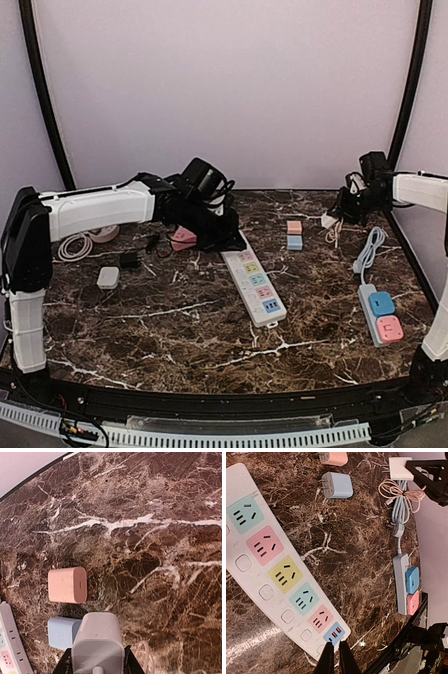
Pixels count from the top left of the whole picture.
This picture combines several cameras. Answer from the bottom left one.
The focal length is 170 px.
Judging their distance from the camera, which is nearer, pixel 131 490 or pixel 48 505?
pixel 131 490

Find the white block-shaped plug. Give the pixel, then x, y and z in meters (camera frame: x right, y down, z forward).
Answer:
(96, 634), at (-0.007, 0.037, 0.085)

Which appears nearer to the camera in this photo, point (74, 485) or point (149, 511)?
point (149, 511)

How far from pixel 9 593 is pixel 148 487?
296mm

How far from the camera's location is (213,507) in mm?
156

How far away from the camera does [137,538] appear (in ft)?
0.626

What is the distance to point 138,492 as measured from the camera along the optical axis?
0.194 meters

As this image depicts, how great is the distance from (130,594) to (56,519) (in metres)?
0.154

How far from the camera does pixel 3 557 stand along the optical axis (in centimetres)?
30.7

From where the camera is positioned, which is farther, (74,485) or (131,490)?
(74,485)

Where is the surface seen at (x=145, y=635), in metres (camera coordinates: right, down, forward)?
(0.039, 0.079, 0.178)

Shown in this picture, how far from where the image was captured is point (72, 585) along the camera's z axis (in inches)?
7.49

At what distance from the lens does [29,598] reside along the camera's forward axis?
26.2 cm

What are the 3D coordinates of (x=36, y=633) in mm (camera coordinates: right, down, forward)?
(-120, 116, 250)

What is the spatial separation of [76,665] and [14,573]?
265 millimetres

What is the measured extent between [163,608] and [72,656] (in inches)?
4.75

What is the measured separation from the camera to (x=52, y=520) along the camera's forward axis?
25.1 centimetres

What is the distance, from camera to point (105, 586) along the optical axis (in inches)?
8.01
